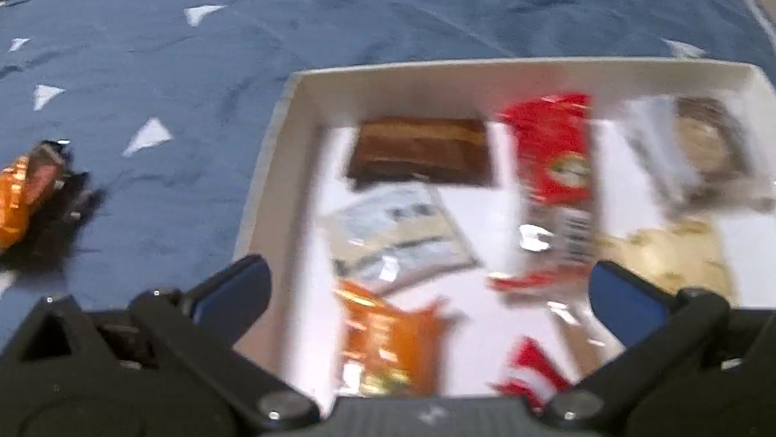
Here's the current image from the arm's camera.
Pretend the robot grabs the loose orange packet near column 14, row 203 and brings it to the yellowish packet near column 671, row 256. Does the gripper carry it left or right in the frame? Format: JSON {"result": "right"}
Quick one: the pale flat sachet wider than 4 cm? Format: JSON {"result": true}
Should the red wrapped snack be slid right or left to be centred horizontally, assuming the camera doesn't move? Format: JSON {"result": "left"}
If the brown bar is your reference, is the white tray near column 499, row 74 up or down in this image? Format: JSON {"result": "up"}
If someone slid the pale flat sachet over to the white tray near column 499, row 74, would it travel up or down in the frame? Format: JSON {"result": "up"}
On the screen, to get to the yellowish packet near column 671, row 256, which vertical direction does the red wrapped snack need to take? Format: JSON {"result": "down"}
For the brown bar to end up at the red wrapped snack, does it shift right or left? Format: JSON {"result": "right"}
